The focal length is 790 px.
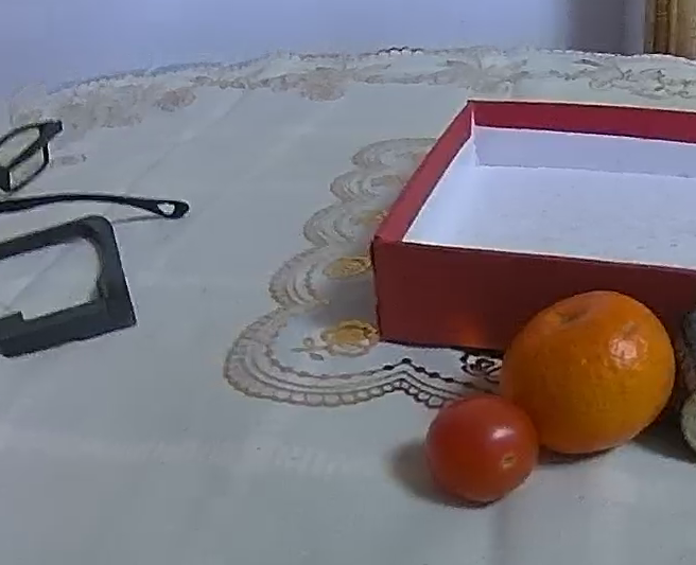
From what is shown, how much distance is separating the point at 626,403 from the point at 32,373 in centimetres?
19.4

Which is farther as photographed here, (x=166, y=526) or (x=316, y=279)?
(x=316, y=279)

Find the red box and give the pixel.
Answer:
(550, 297)

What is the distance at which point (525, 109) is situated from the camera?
38.7cm

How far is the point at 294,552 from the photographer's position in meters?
0.170

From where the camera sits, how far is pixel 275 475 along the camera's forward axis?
196mm

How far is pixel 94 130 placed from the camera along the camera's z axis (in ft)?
1.912

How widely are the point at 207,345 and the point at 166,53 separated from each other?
2.768 ft

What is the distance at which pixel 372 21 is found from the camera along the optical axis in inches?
39.02

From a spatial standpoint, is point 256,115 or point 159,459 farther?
point 256,115

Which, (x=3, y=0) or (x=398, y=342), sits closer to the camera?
(x=398, y=342)

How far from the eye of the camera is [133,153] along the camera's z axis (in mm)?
501

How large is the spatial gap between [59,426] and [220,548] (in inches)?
3.16

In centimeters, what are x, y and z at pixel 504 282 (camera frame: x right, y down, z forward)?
(4.5, 0.0, 22.5)

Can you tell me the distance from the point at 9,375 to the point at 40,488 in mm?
71

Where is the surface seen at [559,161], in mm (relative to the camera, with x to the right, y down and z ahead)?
(104, -63, 385)

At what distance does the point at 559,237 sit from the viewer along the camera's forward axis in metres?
0.309

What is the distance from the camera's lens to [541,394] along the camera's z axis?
18.2 centimetres
